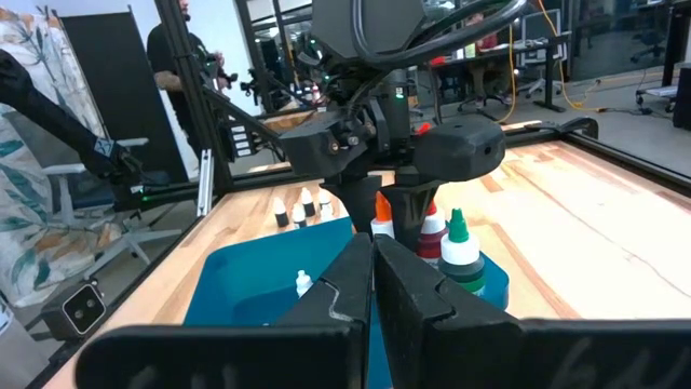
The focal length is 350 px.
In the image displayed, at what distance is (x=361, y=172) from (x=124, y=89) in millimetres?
2973

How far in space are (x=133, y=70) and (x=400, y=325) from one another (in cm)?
314.6

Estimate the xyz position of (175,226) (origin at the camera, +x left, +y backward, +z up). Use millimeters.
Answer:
(1287, -2670, -241)

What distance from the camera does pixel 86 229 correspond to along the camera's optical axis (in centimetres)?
233.1

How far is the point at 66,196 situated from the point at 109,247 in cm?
44.9

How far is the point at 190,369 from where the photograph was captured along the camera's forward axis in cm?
3.4

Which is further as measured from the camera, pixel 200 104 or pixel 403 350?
pixel 200 104

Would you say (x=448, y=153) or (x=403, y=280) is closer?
(x=403, y=280)

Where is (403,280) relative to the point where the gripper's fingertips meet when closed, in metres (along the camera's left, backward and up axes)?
(-0.002, 0.034, 0.000)

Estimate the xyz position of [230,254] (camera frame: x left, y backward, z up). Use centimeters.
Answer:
(12.7, -39.3, -6.7)

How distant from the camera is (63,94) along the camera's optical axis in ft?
7.29

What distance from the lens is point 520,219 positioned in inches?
18.03

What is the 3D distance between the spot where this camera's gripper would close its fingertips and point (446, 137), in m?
0.14

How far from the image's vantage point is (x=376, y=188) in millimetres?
322

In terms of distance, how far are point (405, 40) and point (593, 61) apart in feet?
17.15

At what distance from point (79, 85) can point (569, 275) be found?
297.1 cm

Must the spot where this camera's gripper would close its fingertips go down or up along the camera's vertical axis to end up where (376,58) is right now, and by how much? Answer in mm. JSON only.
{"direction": "up", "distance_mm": 98}

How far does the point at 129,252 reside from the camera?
250.0 cm

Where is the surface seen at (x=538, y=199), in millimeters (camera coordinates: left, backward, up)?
(-279, -503, -7)

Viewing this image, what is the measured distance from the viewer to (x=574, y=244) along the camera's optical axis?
38.8 centimetres

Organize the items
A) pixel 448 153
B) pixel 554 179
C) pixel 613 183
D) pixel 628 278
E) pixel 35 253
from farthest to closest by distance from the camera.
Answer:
pixel 35 253, pixel 554 179, pixel 613 183, pixel 628 278, pixel 448 153

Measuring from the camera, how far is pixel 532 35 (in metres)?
3.58

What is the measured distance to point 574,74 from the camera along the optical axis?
4.29 metres

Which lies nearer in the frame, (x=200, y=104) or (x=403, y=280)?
(x=403, y=280)

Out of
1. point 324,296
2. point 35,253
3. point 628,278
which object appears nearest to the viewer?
point 324,296

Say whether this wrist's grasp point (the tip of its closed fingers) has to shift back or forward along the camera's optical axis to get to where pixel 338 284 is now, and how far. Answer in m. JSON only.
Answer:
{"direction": "back", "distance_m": 0.037}

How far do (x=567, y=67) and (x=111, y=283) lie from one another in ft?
16.85
